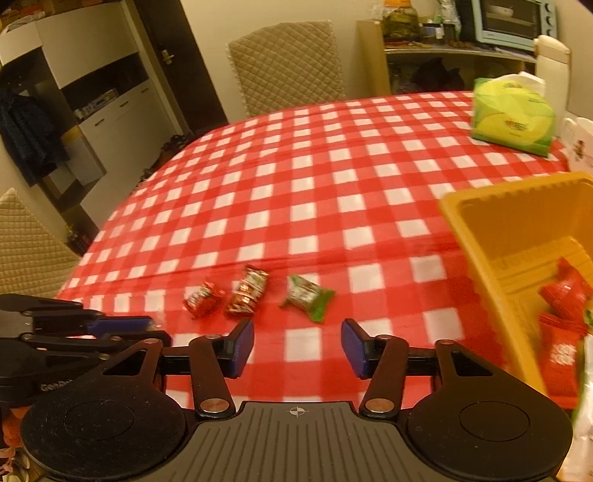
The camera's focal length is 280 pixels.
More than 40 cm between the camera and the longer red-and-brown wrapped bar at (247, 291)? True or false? False.
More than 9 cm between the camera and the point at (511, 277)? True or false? True.
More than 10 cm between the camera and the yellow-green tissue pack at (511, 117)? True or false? True.
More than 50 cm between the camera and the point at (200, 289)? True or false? False.
